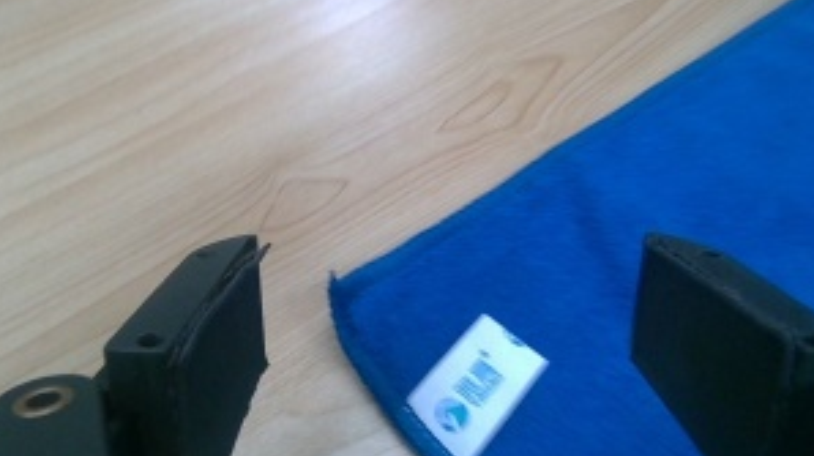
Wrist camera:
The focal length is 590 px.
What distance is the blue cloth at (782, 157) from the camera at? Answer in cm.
19.4 cm
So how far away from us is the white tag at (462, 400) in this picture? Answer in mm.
150 mm
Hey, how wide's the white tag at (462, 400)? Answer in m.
0.020 m
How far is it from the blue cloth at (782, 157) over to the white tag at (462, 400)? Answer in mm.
138 mm
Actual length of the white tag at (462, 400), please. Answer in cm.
3.4 cm
